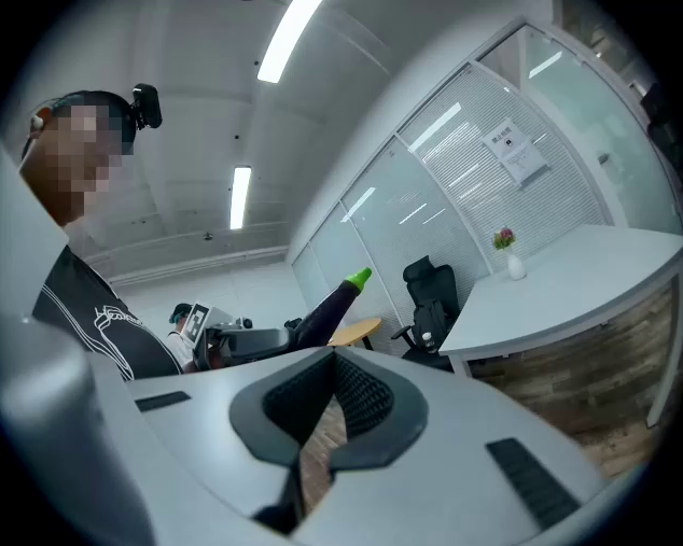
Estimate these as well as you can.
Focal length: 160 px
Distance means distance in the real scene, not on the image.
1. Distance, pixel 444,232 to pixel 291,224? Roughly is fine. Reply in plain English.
The segment joining pixel 444,232 and pixel 291,224 has a length of 3.3 m.
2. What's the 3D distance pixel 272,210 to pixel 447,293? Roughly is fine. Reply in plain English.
The Euclidean distance from pixel 272,210 to pixel 447,293 measures 4.0 m.
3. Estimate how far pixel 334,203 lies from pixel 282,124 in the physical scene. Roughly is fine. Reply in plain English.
The Euclidean distance from pixel 282,124 to pixel 334,203 measures 1.6 m.
